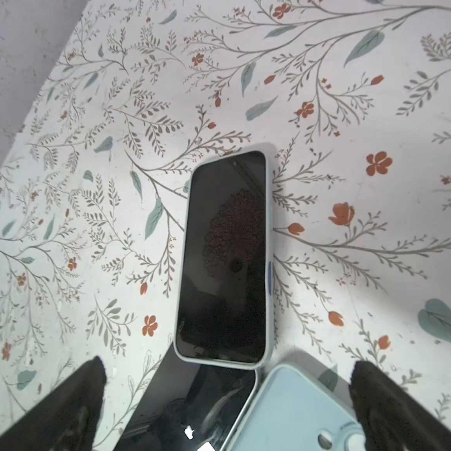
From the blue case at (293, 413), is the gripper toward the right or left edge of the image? Left.
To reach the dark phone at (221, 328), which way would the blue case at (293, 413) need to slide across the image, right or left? Left.
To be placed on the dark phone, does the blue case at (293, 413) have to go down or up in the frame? Up.
